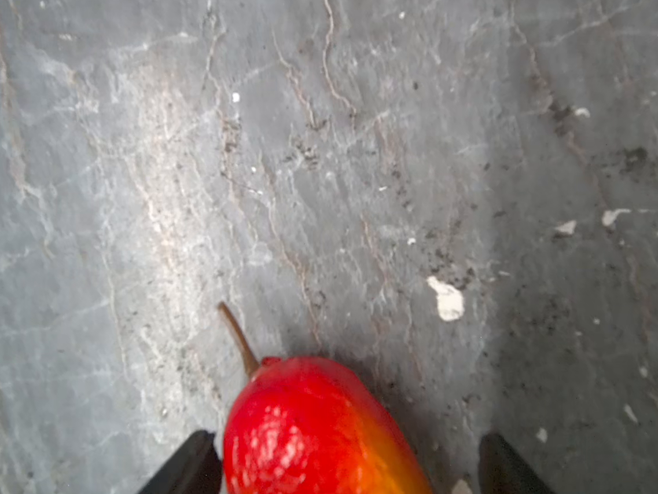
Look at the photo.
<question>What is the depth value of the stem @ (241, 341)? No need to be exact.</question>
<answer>0.11 metres</answer>
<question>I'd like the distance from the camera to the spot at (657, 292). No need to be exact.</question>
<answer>0.10 metres</answer>
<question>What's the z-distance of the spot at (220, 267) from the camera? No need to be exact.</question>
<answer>0.11 metres</answer>
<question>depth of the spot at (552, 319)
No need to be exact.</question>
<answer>0.10 metres</answer>
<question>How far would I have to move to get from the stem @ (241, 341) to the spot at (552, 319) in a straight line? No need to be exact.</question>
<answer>0.09 metres</answer>
